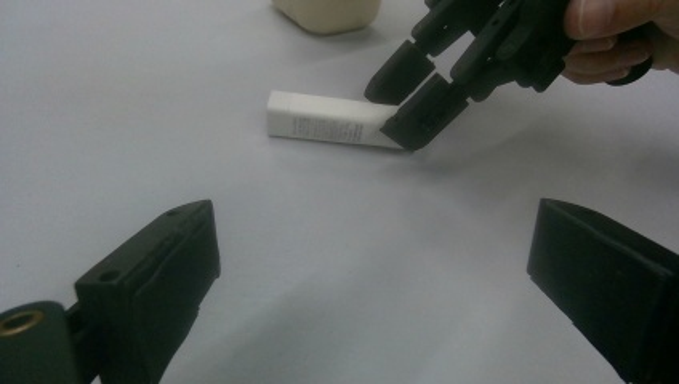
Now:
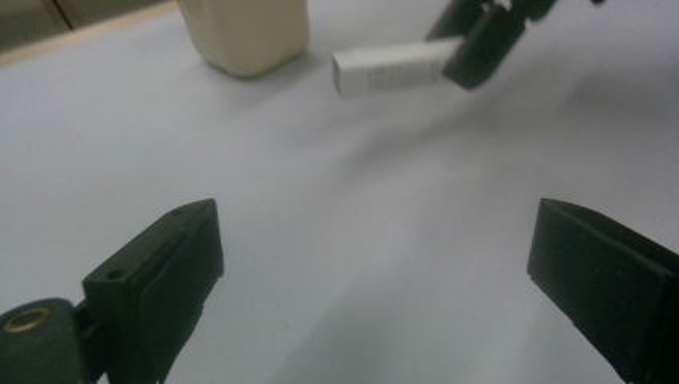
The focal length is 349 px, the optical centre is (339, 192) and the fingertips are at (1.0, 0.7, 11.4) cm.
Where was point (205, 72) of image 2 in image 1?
[275, 19]
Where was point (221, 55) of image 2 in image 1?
[296, 6]
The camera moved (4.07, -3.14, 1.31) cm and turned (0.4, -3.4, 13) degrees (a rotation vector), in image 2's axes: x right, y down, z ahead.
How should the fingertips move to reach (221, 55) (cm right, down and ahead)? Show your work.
Match in image 1: (296, 6)
Lens distortion: small
Without the rotation = (296, 6) rotated by (-0.4, 3.4, -13) degrees = (277, 23)
Parallax in x = 277 − 221 = 56 px
Pixels from centre = 277 − 339 = -62 px
Depth = (focal length × move right − pixels from centre × move ahead) / parallax = (349 × 4.07 − (-62) × 1.31) / 56 = (1420.43 − (-81.22)) / 56 = 1501.65 / 56 = 26.8 cm
Right of the camera = (x − centre x) × depth / focal length = (221 − 339) × 26.8 / 349 = -9.1 cm
Down from the camera = (y − centre y) × depth / focal length = (55 − 192) × 26.8 / 349 = -10.5 cm
From the fingertips = (right, down, depth) − fingertips = (-9.1, -10.5, 26.8) − (1.0, 0.7, 11.4) = (-10.1, -11.2, 15.4) cm
Would the fingertips close on that exact spot? no
